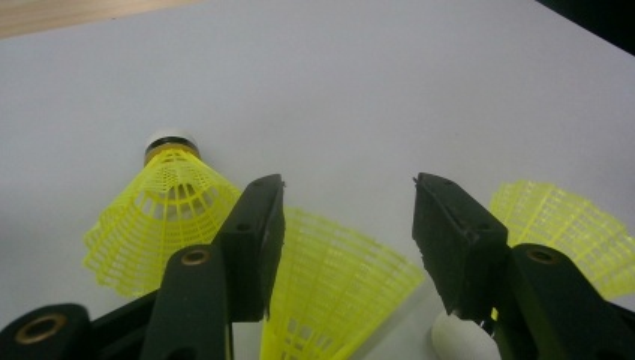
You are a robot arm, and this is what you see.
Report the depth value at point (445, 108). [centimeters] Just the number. 23.7
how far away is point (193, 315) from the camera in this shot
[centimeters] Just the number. 5.3
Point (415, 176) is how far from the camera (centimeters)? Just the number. 19.8
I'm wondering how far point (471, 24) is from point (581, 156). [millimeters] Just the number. 161
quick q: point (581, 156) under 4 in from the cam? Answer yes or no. No
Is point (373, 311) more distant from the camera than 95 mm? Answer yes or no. Yes
